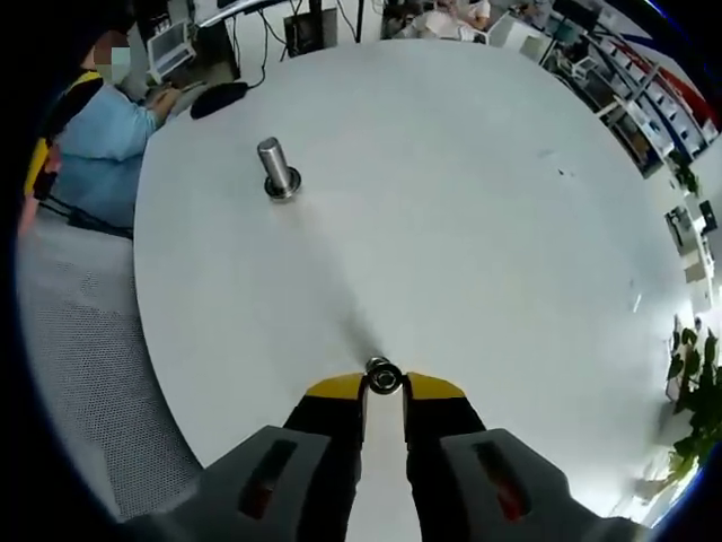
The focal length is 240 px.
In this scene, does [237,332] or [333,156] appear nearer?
[237,332]

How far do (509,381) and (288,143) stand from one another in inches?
13.81

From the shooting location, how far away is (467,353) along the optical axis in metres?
0.189

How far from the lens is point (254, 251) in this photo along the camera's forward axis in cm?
20.3

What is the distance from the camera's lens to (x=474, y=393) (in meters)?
0.178

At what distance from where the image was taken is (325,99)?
0.273m

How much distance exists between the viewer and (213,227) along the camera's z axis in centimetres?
20.6

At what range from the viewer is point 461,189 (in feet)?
0.781

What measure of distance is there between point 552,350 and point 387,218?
22.3cm

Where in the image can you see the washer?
[382,375]

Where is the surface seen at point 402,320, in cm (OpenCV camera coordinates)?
(2.0, 4.2, 19.4)

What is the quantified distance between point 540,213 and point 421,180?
15.9 cm

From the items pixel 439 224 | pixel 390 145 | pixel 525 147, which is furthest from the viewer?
pixel 525 147

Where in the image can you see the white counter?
(451, 203)

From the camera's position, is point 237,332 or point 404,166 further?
point 404,166

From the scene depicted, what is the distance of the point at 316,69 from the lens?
1.005ft

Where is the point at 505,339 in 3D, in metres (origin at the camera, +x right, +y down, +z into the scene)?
(0.120, 0.066, 0.194)

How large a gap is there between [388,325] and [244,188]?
209 mm

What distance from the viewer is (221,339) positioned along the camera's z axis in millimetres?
177
